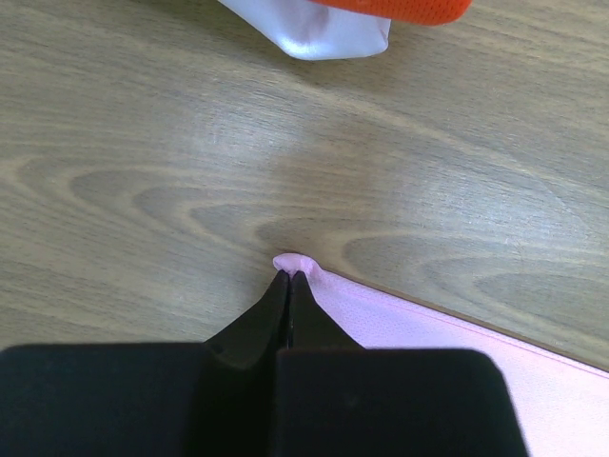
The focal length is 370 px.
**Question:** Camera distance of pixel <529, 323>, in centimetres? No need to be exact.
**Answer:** 16cm

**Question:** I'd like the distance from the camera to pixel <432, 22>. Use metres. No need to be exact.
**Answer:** 0.08m

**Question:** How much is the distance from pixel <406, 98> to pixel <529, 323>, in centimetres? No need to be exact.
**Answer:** 11cm

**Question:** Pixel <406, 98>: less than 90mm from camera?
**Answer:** no

